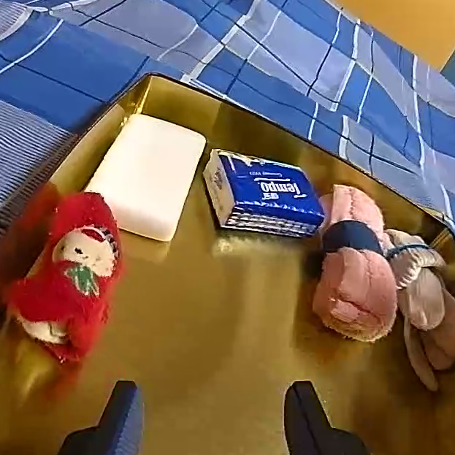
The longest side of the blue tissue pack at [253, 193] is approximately 76 mm.
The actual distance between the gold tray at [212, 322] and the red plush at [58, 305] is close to 99 mm.
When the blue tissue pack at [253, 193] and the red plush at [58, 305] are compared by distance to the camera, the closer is the red plush.
